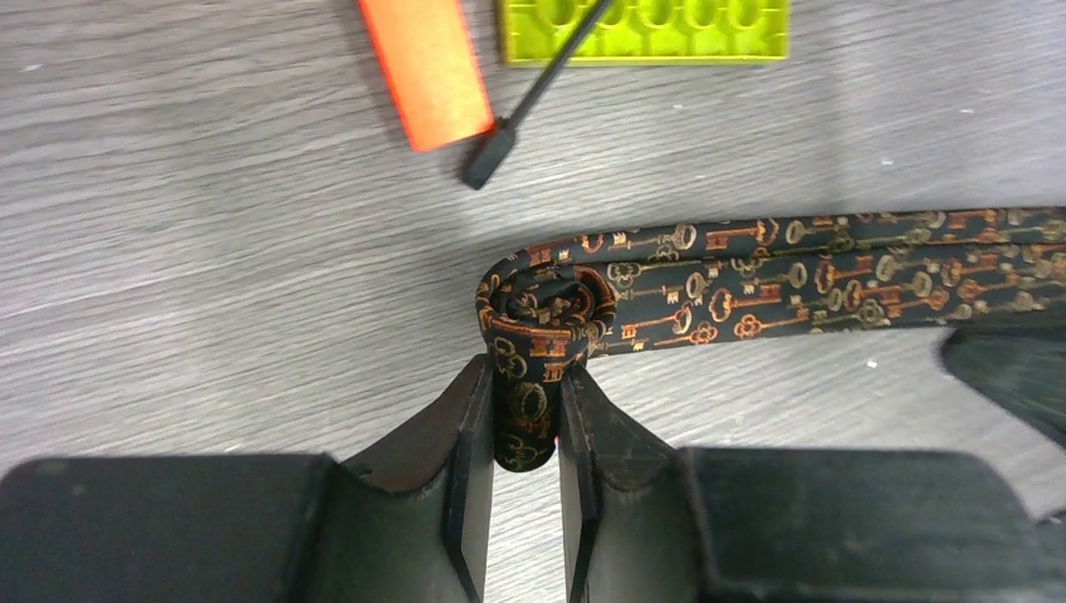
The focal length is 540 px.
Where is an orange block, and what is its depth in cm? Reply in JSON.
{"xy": [416, 28], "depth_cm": 14.4}
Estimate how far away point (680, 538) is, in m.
0.032
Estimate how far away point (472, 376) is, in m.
0.124
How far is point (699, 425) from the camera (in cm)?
21.8
